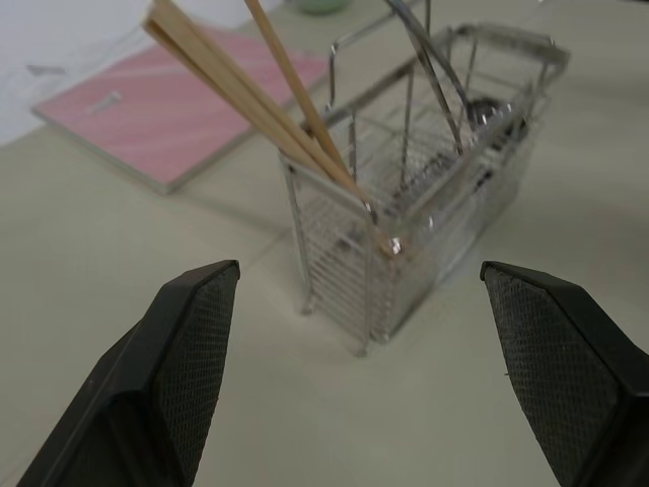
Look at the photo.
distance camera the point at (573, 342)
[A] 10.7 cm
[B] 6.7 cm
B
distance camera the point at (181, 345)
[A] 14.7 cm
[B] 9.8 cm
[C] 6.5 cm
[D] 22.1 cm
C
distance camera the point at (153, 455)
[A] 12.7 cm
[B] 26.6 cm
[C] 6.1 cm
C
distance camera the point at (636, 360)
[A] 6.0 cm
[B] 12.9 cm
A
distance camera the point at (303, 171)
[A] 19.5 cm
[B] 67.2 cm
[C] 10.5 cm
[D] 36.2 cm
A
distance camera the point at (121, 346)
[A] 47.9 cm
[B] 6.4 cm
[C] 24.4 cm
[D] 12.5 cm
B
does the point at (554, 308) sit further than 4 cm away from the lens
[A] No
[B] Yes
B
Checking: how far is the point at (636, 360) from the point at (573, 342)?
0.9 cm
